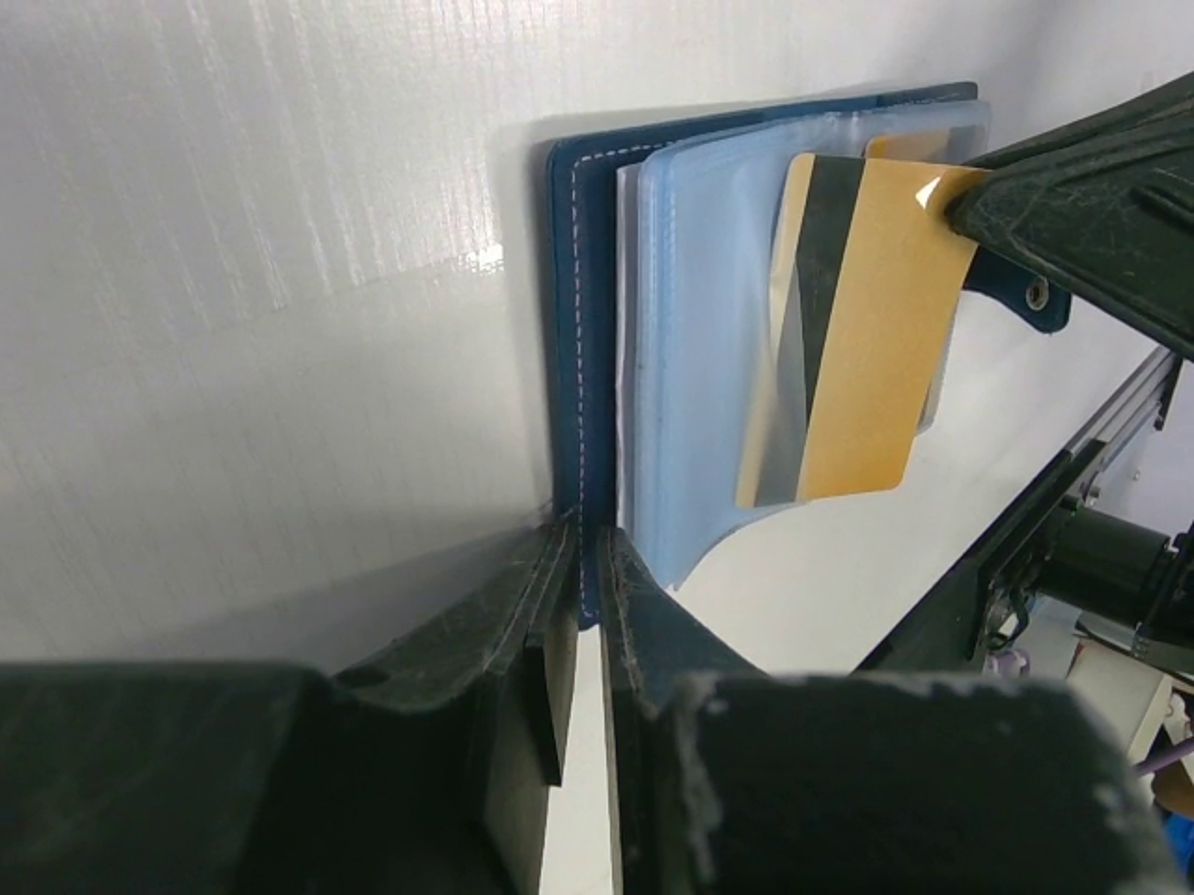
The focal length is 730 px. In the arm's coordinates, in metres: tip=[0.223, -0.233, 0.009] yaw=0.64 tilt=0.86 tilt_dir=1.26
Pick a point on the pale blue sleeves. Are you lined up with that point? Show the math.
Pale blue sleeves: pixel (700, 336)
Spot straight below the gripper: (582, 533)
Error right in the picture ≈ 0.025 m
Error up in the picture ≈ 0.037 m
Picture right, in the arm's axes = (cos(yaw), sin(yaw)) = (cos(0.64), sin(0.64)) = (0.802, 0.597)
Picture up, in the arm's axes = (-sin(yaw), cos(yaw)) = (-0.597, 0.802)
Move = error right * picture right + error up * picture up = 0.025 * (0.802, 0.597) + 0.037 * (-0.597, 0.802) = (-0.002, 0.045) m
Target = tip + move = (0.223, -0.233) + (-0.002, 0.045) = (0.221, -0.188) m
Distance to move = sqrt((-0.002)^2 + 0.045^2) = 0.045 m
Lined up (within 0.02 m)? 0.045 >= 0.02, so no
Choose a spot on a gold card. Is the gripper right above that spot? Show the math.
Gold card: pixel (862, 327)
Spot straight below the gripper: (582, 533)
Error right in the picture ≈ 0.079 m
Error up in the picture ≈ 0.031 m
Picture right, in the arm's axes = (cos(yaw), sin(yaw)) = (cos(0.64), sin(0.64)) = (0.802, 0.597)
Picture up, in the arm's axes = (-sin(yaw), cos(yaw)) = (-0.597, 0.802)
Move = error right * picture right + error up * picture up = 0.079 * (0.802, 0.597) + 0.031 * (-0.597, 0.802) = (0.045, 0.072) m
Target = tip + move = (0.223, -0.233) + (0.045, 0.072) = (0.268, -0.161) m
Distance to move = sqrt(0.045^2 + 0.072^2) = 0.085 m
Lined up (within 0.02 m)? 0.085 >= 0.02, so no
